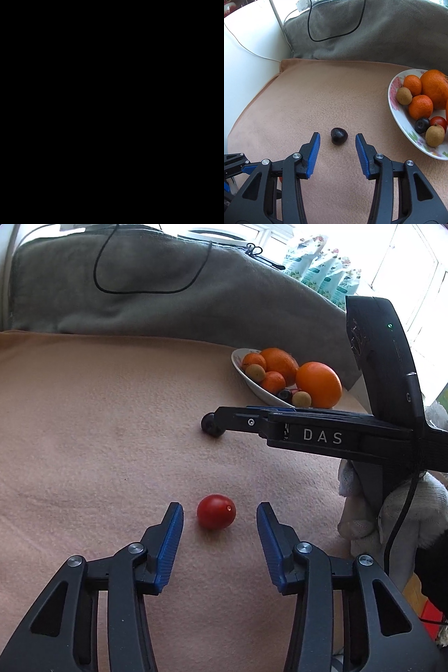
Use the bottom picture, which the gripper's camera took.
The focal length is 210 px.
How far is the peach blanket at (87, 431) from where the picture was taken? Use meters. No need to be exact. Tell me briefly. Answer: From the viewpoint of this photo, the peach blanket at (87, 431) is 0.16 m away.
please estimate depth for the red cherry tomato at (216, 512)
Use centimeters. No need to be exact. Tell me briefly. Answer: The red cherry tomato at (216, 512) appears at a camera distance of 13 cm.
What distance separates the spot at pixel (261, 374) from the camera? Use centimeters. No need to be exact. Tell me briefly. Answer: In camera coordinates, the spot at pixel (261, 374) has a depth of 27 cm.
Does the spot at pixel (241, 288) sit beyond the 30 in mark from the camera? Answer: No
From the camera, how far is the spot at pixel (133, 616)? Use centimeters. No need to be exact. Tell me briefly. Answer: The distance between the lens and the spot at pixel (133, 616) is 4 cm.
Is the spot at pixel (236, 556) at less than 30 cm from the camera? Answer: Yes
